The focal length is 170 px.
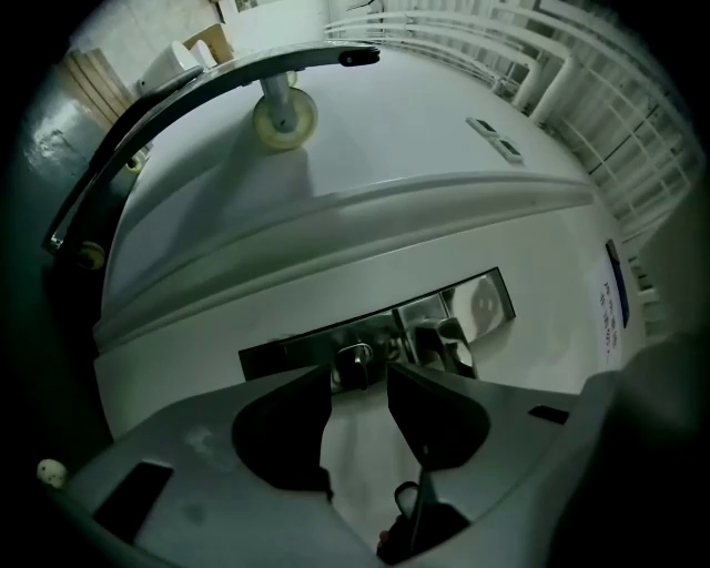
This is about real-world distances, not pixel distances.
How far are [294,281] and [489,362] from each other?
0.805 ft

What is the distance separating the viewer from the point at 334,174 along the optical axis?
25.6 centimetres

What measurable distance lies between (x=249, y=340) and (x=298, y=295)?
0.077m

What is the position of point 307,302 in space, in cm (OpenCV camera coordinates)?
(-5.3, 2.0, 17.3)

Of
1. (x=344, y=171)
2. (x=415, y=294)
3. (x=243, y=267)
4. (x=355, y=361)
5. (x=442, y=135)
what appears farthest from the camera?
(x=442, y=135)

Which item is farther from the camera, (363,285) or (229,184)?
(229,184)

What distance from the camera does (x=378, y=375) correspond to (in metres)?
0.146

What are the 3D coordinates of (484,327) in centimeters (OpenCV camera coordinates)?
(13.9, 4.9, 15.6)

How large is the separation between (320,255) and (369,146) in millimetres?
256

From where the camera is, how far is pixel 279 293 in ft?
0.580

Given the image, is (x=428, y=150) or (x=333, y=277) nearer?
(x=333, y=277)

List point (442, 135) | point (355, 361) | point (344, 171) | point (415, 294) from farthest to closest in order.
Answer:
point (442, 135), point (344, 171), point (415, 294), point (355, 361)

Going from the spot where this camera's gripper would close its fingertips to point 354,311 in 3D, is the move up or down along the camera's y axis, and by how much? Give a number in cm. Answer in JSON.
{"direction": "up", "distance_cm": 2.5}

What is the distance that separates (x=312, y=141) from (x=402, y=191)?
244 mm

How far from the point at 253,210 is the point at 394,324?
27.9 cm

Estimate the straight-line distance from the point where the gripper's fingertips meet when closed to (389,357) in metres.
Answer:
0.048

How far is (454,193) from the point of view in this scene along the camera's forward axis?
0.220 m

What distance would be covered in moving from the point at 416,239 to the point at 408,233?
0.52 inches

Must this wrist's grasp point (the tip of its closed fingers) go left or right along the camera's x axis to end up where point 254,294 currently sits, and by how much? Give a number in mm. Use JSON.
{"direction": "left", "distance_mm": 128}

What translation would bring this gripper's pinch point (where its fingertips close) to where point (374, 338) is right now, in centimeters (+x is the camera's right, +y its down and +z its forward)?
(0.8, -0.1, 4.3)

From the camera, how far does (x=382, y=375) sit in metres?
0.147

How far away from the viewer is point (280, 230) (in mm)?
207

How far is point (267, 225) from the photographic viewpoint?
0.209m

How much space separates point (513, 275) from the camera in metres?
0.179

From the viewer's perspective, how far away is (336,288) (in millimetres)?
176

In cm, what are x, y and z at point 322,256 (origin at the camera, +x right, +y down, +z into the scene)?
(-4.4, -3.3, 20.3)
